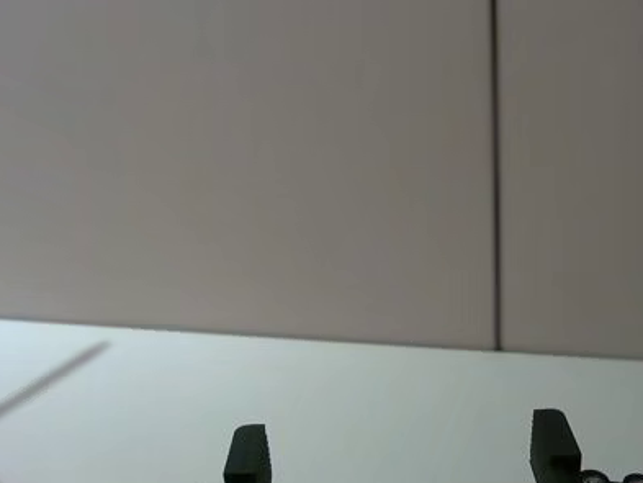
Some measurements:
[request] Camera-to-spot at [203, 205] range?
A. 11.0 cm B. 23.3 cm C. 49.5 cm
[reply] C. 49.5 cm
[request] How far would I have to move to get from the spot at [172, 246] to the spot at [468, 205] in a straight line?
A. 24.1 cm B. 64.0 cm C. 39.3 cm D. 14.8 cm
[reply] A. 24.1 cm
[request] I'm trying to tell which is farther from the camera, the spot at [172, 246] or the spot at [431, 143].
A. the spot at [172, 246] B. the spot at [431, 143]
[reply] A. the spot at [172, 246]
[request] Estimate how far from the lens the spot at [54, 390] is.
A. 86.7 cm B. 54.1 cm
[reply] B. 54.1 cm
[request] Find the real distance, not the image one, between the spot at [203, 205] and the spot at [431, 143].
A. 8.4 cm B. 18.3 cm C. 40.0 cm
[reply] B. 18.3 cm
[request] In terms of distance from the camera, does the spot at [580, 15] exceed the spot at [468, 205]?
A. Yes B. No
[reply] B. No
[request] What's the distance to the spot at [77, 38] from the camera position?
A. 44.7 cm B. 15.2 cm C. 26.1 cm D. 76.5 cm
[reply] A. 44.7 cm
